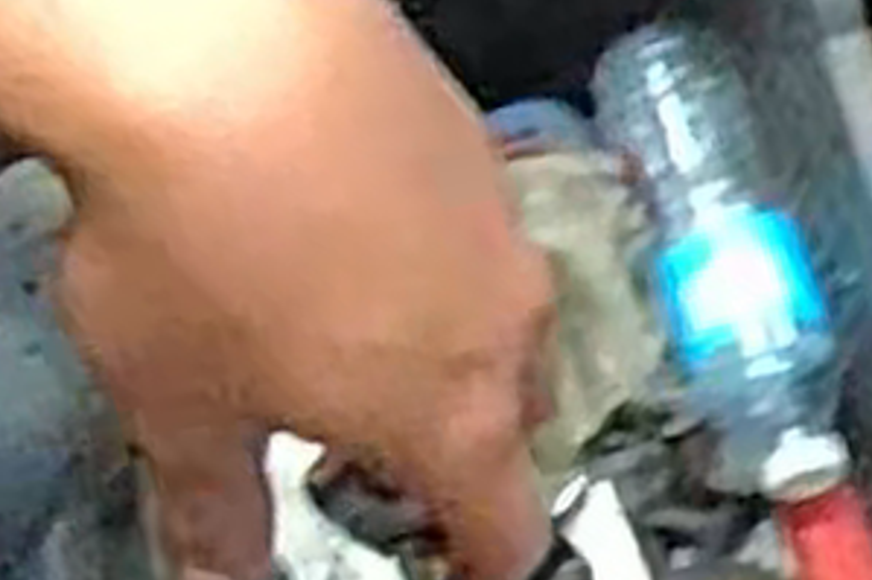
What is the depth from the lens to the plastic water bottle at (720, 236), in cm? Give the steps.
Opposite edges: (657, 25), (799, 500)
Actual span across the view ≈ 20.4 cm
Span in the image = √((799 − 657)² + (500 − 25)²) = 496 px
Focal length ≈ 2190 px
Distance = focal length × actual span / span in the image = 2190 × 20.4 / 496 = 90.1 cm
